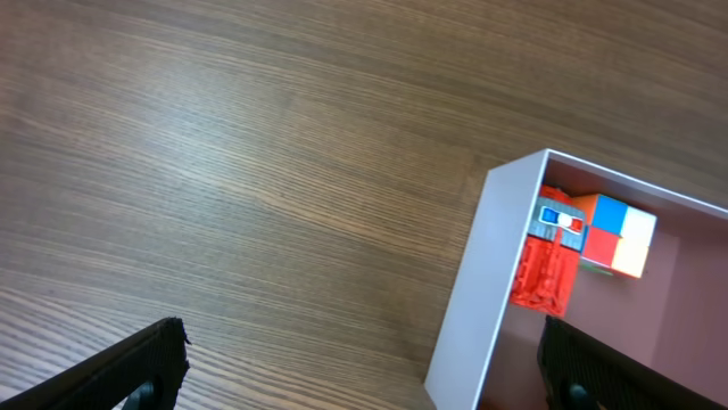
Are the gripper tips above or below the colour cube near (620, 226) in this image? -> below
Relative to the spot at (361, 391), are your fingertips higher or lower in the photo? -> higher
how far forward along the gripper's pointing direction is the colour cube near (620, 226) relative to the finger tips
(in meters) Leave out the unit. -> 0.166
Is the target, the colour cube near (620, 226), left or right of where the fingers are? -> right
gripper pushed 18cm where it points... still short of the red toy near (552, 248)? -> no
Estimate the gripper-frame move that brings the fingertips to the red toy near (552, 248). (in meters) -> 0.128 right; 0.064 down; 0.141 forward
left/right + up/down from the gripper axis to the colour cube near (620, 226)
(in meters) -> 0.189 right; 0.060 down
